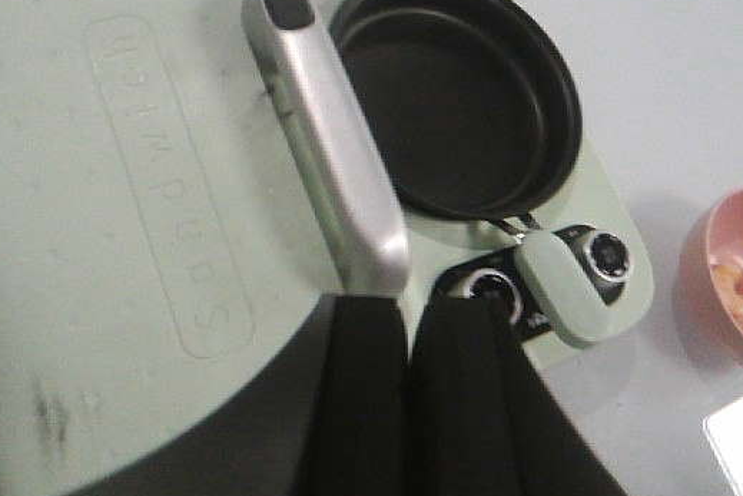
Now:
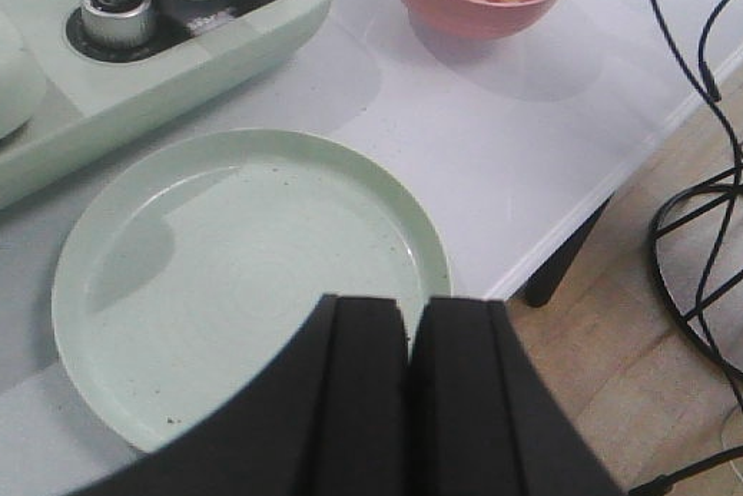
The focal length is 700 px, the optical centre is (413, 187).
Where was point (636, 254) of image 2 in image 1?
hidden
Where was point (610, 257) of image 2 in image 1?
hidden
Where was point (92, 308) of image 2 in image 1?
out of view
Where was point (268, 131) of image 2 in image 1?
hidden
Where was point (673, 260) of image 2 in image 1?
hidden
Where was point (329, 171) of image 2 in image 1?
hidden
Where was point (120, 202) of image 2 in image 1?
hidden
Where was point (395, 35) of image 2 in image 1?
[658, 314]
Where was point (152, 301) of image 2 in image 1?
out of view
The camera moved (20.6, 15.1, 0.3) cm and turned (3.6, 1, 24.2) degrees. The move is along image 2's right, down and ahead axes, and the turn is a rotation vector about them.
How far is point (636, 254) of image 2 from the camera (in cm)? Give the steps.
Match in image 1: hidden, so can't triangulate
Depth: about 141.3 cm
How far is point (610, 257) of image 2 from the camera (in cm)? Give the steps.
Match in image 1: hidden, so can't triangulate
Depth: about 139.8 cm
